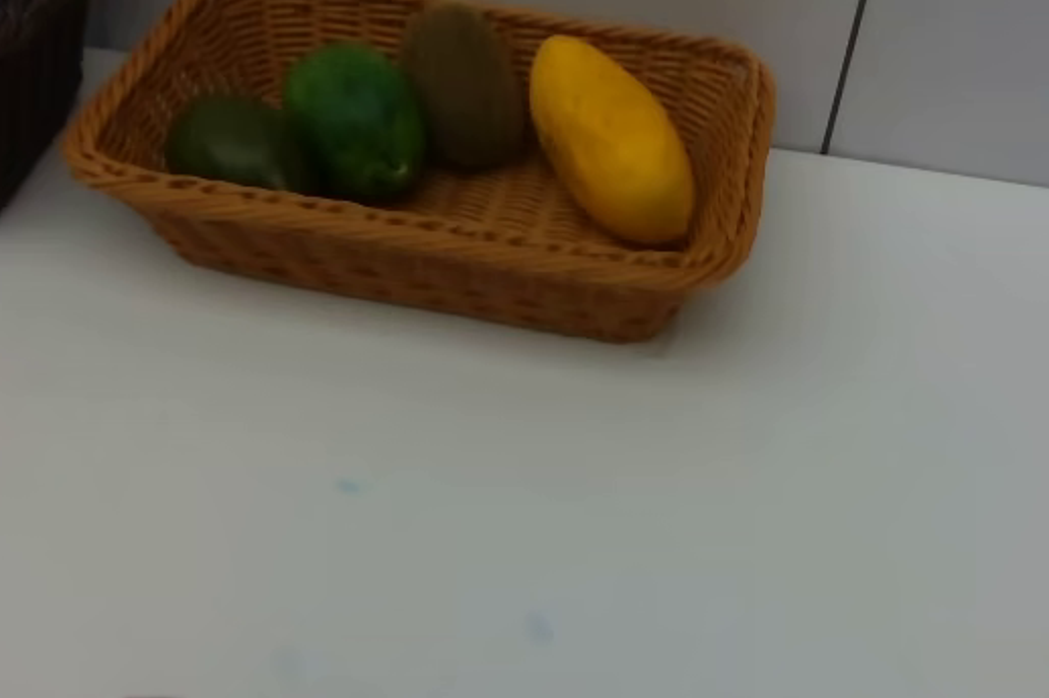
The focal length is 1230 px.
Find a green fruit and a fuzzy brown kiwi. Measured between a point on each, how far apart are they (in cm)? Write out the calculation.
Green fruit: at (350, 100), depth ≈ 57.7 cm
Fuzzy brown kiwi: at (457, 63), depth ≈ 60.4 cm
Offset in the image plane ≈ 5.3 cm
Depth offset = 60.4 − 57.7 = 2.7 cm
Total distance = √(offset in the image plane² + depth offset²) = √(5.3² + 2.7²) = 5.9 cm
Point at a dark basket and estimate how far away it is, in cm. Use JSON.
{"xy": [11, 59], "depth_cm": 55.1}
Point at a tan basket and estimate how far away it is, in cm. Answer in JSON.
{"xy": [498, 246], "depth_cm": 50.4}
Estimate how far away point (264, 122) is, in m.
0.570
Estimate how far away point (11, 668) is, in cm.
42.8
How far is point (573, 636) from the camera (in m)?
0.456
